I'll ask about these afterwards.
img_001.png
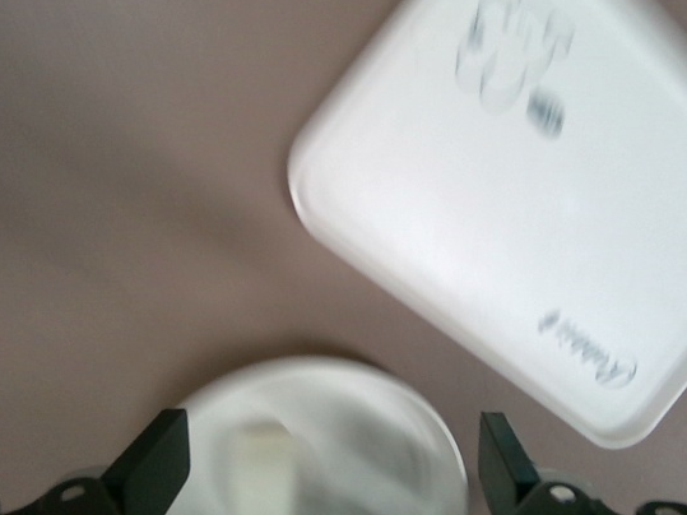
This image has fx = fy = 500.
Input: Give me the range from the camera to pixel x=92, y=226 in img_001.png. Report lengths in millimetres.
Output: 259
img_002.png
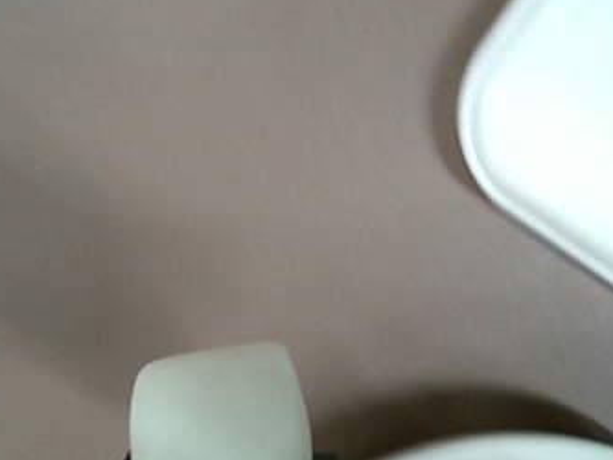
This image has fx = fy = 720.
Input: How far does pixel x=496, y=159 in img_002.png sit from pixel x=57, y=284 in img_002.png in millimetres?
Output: 140
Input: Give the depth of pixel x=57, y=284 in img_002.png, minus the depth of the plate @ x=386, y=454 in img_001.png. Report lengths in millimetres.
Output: -83
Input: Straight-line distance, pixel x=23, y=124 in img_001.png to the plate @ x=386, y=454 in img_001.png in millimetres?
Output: 267
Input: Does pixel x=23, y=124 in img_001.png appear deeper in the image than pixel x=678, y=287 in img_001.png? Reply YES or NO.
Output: NO
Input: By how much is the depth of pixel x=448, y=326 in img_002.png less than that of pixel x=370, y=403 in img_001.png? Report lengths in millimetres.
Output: 61
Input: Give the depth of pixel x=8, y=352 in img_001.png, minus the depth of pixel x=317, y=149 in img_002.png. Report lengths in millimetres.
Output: 48
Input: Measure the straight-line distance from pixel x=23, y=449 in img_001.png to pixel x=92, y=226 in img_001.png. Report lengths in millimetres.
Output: 129
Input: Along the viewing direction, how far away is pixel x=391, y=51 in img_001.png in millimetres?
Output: 261
